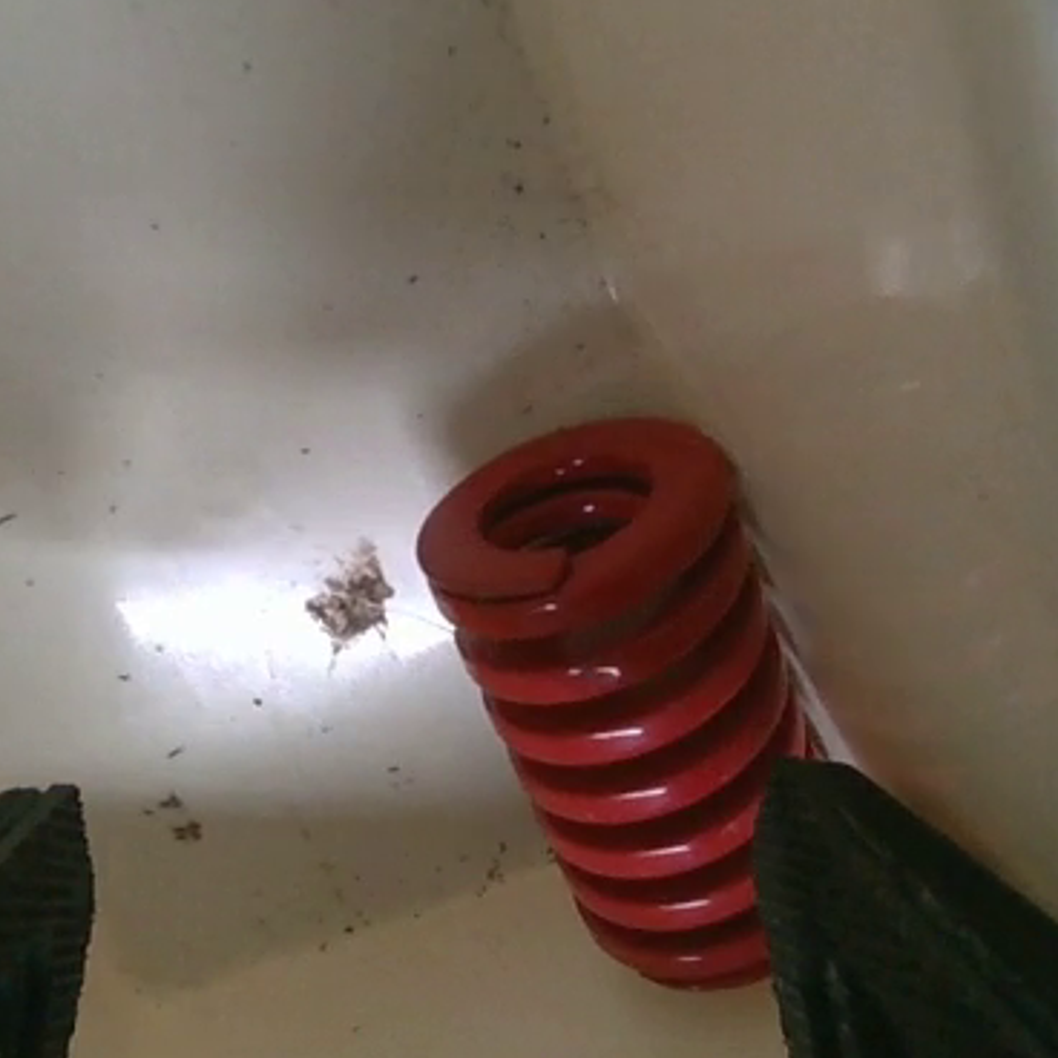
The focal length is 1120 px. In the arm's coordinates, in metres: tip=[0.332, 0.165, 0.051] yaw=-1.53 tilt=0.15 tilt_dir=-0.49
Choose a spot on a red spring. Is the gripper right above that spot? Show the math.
Red spring: at (590, 570)
Spot straight below the gripper: (385, 637)
Gap right in the picture ≈ 0.017 m
Gap up in the picture ≈ 0.019 m
Picture right, in the arm's axes = (cos(yaw), sin(yaw)) = (cos(-1.53), sin(-1.53)) = (0.041, -0.999)
Picture up, in the arm's axes = (-sin(yaw), cos(yaw)) = (0.999, 0.041)
Move = gap right × picture right + gap up × picture up = 0.017 × (0.041, -0.999) + 0.019 × (0.999, 0.041) = (0.020, -0.016) m
New position = tip + move = (0.332, 0.165) + (0.020, -0.016) = (0.352, 0.149) m
Distance to move = √(0.020² + (-0.016)²) = 0.026 m
Lined up (within 0.02 m)? 0.026 ≥ 0.02, so no
